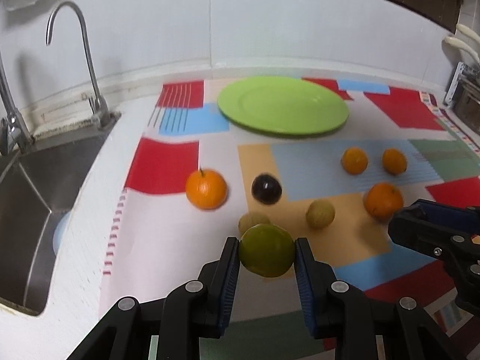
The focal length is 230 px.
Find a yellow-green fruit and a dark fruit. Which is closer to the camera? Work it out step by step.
Yellow-green fruit: pixel (265, 251), depth ~ 10.6 cm
Dark fruit: pixel (265, 186), depth ~ 21.3 cm
Depths: 10.6 < 21.3
Answer: yellow-green fruit
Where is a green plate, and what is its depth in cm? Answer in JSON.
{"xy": [264, 103], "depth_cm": 37.3}
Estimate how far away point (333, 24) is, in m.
0.385
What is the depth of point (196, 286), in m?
0.076
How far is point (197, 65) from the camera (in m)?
0.408
